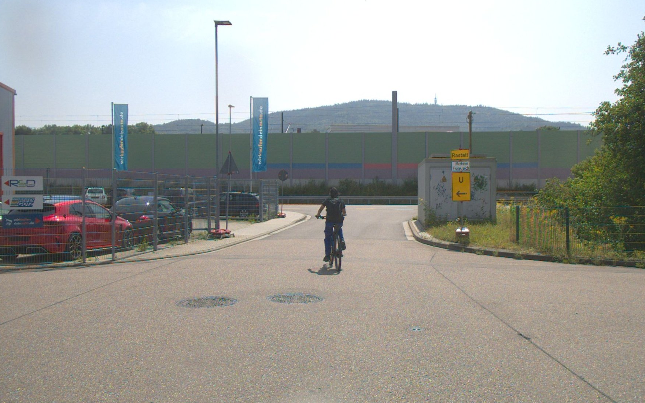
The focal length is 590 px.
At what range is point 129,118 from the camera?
47.2 m

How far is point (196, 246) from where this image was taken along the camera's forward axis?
17.5 m

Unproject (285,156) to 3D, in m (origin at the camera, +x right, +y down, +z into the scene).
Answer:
(-3.88, -4.44, 61.86)

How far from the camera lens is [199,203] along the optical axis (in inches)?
803

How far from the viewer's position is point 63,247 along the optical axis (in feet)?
45.3

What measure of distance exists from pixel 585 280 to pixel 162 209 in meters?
11.5

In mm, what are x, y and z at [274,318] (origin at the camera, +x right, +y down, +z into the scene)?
(-582, 1349, 7186)

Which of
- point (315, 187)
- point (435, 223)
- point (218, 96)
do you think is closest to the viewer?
point (218, 96)

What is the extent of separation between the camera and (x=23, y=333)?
250 inches

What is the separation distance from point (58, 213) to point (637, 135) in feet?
54.9

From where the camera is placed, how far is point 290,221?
3135 centimetres

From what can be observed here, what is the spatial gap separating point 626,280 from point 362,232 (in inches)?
540

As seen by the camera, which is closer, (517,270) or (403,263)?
(517,270)

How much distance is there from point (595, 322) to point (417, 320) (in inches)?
85.7

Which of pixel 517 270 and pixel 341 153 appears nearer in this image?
pixel 517 270

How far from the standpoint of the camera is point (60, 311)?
299 inches

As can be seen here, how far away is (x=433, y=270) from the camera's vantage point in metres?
12.1

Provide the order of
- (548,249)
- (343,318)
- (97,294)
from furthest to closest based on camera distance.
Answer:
(548,249) > (97,294) > (343,318)

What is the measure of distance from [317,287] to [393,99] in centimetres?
5226

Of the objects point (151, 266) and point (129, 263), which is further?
point (129, 263)

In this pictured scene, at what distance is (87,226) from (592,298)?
10732mm

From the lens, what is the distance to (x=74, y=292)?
9255 millimetres

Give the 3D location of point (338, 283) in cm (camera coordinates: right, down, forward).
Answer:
(27, 133, 1018)
